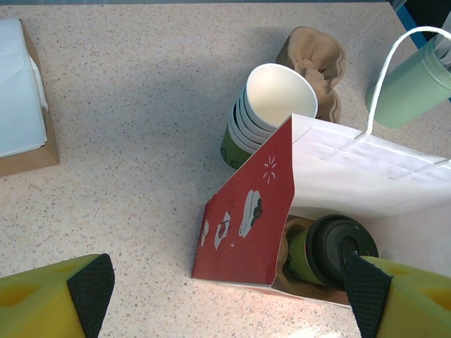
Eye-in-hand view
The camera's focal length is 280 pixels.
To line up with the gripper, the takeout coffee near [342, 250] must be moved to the left in this image.
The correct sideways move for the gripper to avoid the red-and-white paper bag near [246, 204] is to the left.
